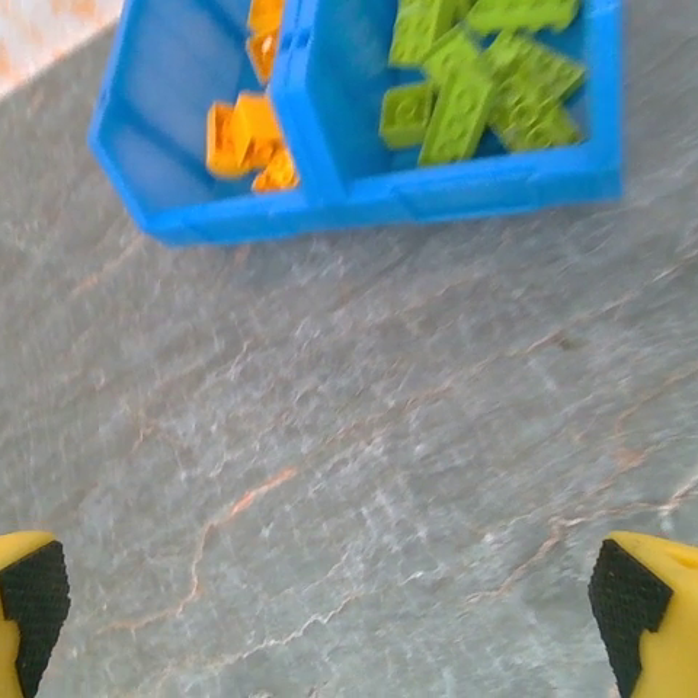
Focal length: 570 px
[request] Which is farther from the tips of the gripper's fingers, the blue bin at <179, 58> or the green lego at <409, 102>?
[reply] The blue bin
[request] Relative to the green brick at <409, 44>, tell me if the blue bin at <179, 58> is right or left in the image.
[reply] Left
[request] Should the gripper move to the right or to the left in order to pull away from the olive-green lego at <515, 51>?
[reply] Left
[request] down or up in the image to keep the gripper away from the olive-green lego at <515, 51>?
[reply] Down
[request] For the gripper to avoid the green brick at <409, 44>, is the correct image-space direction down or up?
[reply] Down
